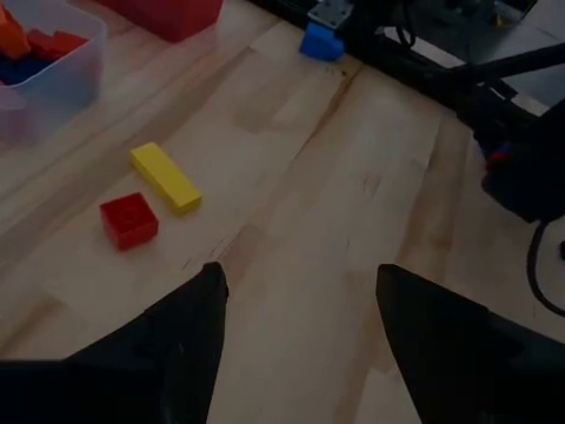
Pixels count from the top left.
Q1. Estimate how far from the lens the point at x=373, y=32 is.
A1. The camera is 56.2 cm from the point at x=373, y=32.

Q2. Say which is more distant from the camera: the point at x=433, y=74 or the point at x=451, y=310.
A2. The point at x=433, y=74 is more distant.

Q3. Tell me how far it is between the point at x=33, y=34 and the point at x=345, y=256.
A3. Roughly 35.4 cm in a straight line.

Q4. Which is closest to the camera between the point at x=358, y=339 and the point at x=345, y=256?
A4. The point at x=358, y=339 is the nearer one.

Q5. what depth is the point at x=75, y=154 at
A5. I'd say 32.3 cm.

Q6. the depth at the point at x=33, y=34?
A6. Approximately 34.6 cm.

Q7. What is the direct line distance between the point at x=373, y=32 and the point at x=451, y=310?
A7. About 57.1 cm apart.

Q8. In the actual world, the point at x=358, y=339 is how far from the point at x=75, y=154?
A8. Roughly 28.2 cm in a straight line.

